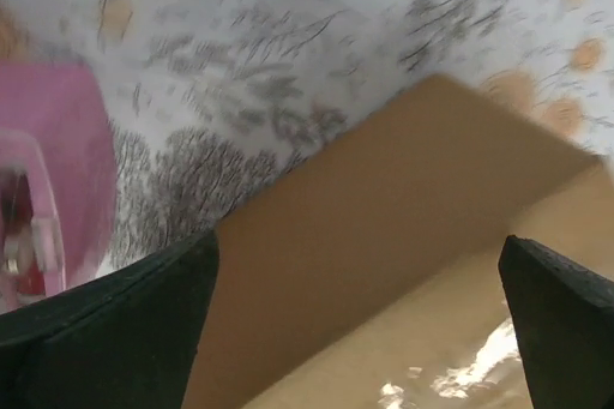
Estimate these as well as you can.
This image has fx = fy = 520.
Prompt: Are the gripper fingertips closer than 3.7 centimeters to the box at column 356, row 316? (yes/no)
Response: yes

